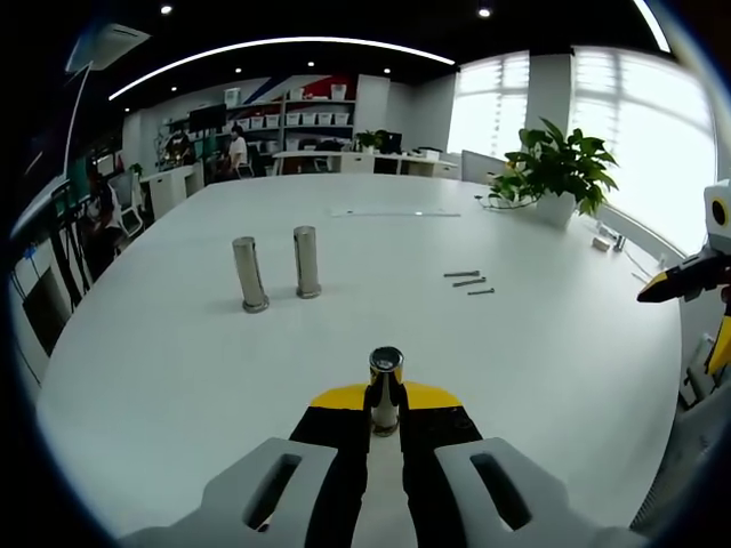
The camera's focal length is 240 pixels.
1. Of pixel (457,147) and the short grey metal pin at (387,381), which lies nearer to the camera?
short grey metal pin at (387,381)
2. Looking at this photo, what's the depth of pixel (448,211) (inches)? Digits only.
21
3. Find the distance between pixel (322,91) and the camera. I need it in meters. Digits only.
4.09
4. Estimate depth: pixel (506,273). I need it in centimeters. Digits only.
30
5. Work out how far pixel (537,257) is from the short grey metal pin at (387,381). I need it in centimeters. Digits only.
40
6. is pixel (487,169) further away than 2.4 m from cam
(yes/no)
No
